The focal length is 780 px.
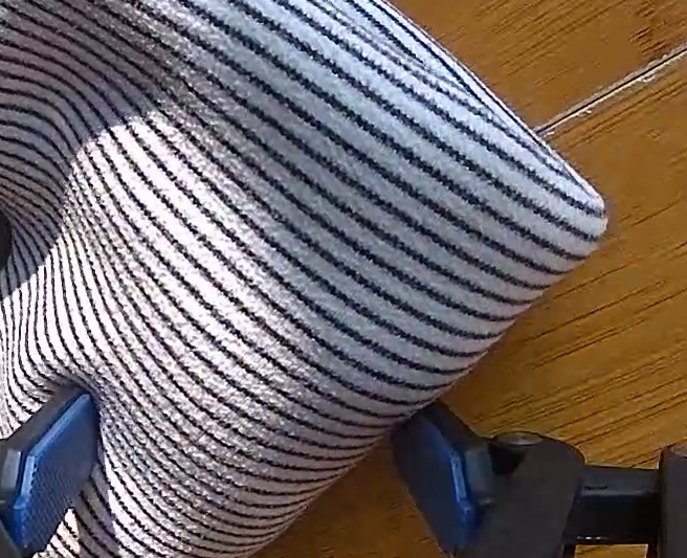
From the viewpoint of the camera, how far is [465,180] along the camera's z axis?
0.112 m

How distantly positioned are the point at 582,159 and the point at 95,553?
0.123m

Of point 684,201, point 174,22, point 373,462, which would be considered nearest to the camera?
point 174,22

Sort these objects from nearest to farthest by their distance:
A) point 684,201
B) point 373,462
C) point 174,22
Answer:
1. point 174,22
2. point 684,201
3. point 373,462

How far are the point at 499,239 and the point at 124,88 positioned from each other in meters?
0.063

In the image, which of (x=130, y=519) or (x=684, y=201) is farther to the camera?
(x=684, y=201)

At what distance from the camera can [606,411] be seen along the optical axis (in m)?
0.156

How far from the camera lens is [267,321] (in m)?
0.121

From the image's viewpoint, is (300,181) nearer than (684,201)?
Yes

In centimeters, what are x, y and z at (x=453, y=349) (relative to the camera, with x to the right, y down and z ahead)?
(1.8, 1.1, 12.5)

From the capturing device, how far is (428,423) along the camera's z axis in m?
0.128

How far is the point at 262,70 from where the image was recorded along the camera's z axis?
0.109 m

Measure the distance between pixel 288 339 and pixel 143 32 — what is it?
5.2cm

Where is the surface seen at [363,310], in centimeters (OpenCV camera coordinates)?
(0.3, 0.5, 12.0)

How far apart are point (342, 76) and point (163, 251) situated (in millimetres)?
41

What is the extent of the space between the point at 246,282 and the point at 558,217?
49 millimetres

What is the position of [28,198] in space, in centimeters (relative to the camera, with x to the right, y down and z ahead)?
(-6.2, -1.6, 14.6)

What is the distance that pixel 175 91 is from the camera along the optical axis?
115mm

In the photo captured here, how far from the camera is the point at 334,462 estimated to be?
132mm

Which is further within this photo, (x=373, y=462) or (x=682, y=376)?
(x=373, y=462)

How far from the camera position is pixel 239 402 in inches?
4.91

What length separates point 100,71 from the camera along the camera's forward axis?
11.8 centimetres
